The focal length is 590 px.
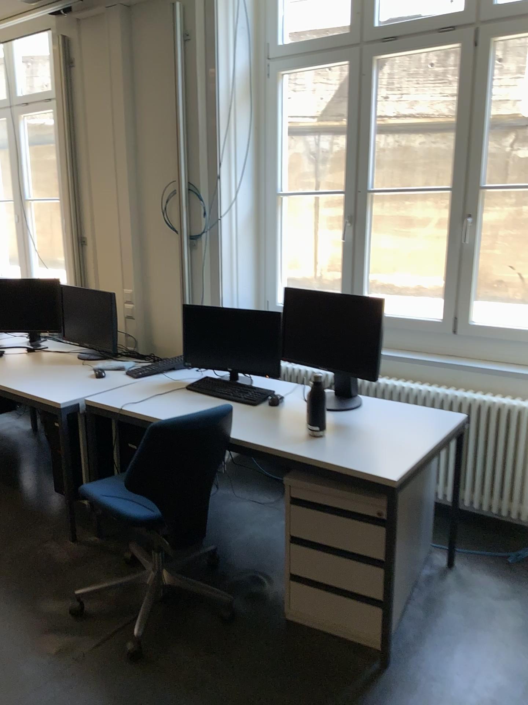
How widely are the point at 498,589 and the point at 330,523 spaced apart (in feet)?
3.06

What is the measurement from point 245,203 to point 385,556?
236 centimetres

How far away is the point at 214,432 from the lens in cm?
216

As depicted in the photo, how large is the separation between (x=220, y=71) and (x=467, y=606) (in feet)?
9.92

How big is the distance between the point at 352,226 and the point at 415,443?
5.15ft

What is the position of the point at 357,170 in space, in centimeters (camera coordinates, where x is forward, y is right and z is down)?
(334, 54, -99)

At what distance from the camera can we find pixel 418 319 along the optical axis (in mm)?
3320

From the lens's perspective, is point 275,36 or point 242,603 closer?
point 242,603

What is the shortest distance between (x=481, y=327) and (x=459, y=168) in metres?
0.84

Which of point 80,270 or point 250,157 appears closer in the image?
point 250,157

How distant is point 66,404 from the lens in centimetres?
284

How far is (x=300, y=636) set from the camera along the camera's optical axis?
2262 mm

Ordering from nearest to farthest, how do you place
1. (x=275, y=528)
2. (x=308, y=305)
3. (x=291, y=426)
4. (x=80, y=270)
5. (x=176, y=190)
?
(x=291, y=426) → (x=308, y=305) → (x=275, y=528) → (x=176, y=190) → (x=80, y=270)

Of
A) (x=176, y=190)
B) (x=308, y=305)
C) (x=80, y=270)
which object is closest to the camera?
(x=308, y=305)

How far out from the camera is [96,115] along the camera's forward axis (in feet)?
12.1

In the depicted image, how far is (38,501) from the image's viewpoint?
3.31 metres

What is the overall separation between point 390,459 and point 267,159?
233cm

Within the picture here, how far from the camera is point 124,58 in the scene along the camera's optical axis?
3.48m

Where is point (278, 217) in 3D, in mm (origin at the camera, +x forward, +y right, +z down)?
(3945, 100, -855)

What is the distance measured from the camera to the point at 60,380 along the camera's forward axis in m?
3.13

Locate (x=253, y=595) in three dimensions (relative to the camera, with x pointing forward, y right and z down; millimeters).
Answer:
(2496, -42, 1064)

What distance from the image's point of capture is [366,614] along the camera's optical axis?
2.19m

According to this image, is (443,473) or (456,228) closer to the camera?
(443,473)
